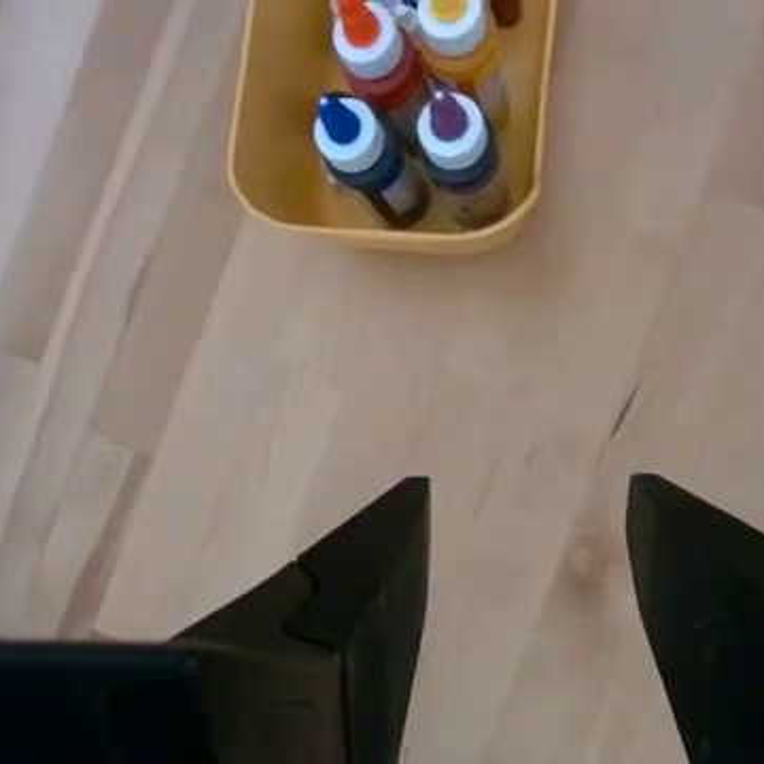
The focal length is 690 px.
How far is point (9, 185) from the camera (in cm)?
41.1
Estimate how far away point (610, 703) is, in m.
0.354
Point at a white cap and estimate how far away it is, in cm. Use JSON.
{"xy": [370, 62], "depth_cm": 29.2}
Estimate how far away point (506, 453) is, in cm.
36.8
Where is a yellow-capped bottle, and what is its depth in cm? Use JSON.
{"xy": [465, 43], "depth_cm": 29.1}
